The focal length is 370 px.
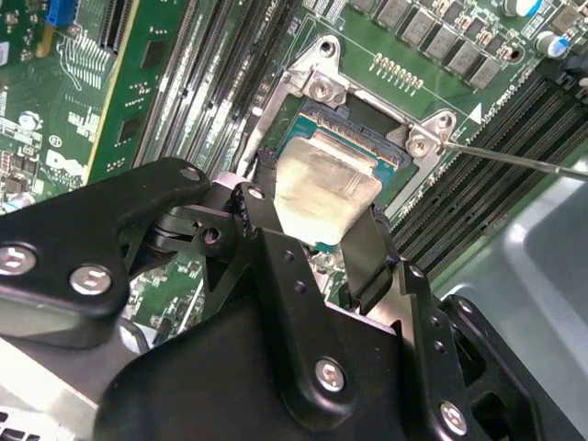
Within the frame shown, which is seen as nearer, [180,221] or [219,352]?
[219,352]

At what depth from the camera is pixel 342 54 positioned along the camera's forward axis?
0.436ft

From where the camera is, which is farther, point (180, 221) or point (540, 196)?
point (540, 196)

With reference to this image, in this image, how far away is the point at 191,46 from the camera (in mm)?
131

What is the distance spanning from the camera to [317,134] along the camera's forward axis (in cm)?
13.9

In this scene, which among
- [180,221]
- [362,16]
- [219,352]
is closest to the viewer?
[219,352]

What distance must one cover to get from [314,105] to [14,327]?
116 mm

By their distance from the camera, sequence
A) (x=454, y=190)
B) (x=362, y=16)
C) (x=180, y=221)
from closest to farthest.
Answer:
1. (x=180, y=221)
2. (x=362, y=16)
3. (x=454, y=190)

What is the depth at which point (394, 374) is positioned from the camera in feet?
0.258

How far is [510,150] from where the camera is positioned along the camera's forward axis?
0.152m

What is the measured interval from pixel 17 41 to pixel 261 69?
0.252ft

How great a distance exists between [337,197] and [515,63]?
0.269 ft

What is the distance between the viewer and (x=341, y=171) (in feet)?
0.461

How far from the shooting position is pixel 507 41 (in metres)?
0.129

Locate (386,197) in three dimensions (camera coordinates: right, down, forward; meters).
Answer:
(0.043, -0.010, 0.166)

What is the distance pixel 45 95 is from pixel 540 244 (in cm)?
21.8

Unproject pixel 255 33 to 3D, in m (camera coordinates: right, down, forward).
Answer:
(-0.013, -0.066, 0.129)

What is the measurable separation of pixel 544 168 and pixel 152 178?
0.110 metres

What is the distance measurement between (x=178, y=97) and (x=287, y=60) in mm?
44

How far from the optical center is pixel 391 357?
83mm

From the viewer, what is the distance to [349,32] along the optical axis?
0.422ft

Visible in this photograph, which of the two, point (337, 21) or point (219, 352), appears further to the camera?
point (337, 21)

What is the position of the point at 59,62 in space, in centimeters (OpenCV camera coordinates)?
(-8.8, -5.9, 13.6)
